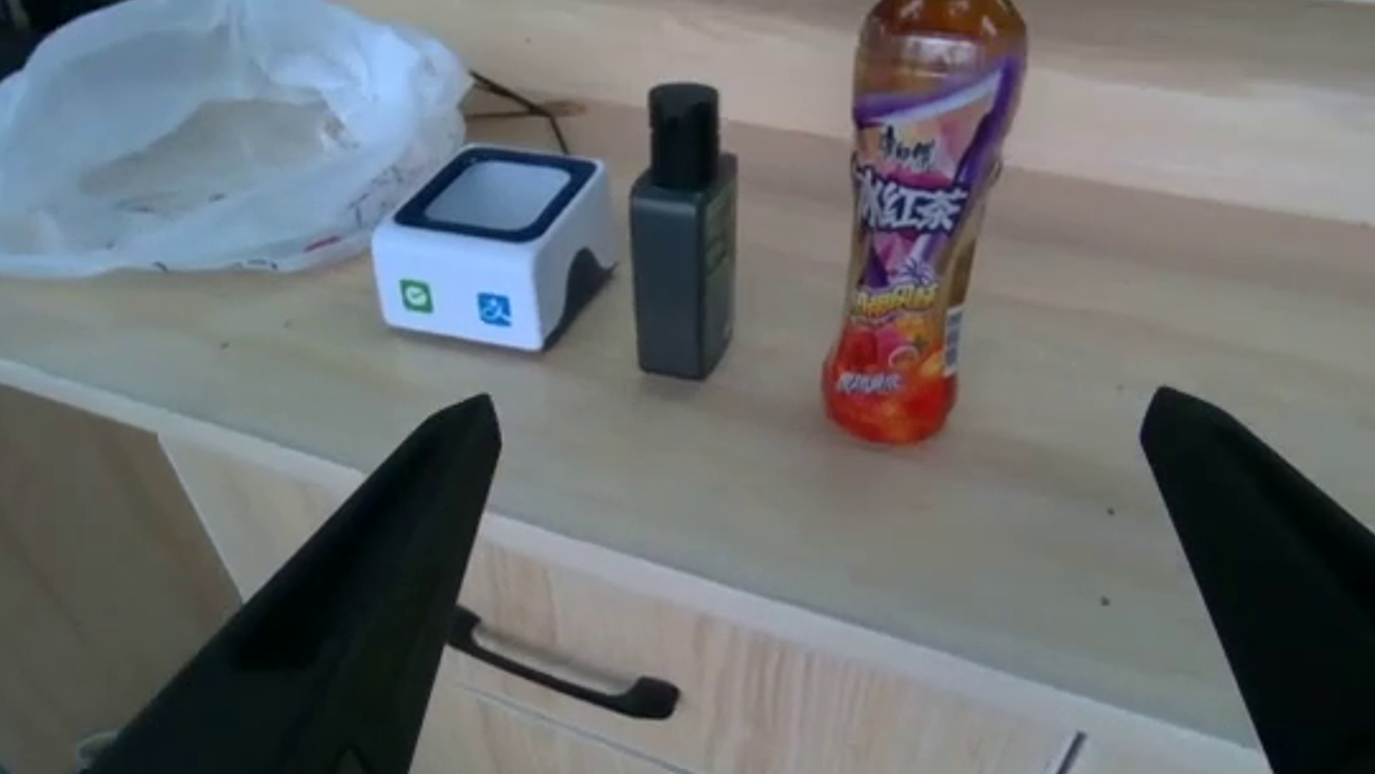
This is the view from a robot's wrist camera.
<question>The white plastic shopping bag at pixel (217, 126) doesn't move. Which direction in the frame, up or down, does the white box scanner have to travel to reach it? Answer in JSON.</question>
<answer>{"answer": "up"}</answer>
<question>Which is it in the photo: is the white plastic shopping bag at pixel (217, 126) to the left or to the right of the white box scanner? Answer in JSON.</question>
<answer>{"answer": "left"}</answer>
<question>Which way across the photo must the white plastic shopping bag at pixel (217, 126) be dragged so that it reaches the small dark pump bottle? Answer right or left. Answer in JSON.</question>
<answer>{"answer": "right"}</answer>
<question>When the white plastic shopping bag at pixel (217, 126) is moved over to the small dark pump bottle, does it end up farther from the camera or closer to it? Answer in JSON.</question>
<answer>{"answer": "closer"}</answer>
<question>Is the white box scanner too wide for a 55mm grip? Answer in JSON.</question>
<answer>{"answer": true}</answer>
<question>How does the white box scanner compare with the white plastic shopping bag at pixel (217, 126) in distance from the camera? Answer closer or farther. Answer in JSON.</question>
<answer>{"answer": "closer"}</answer>
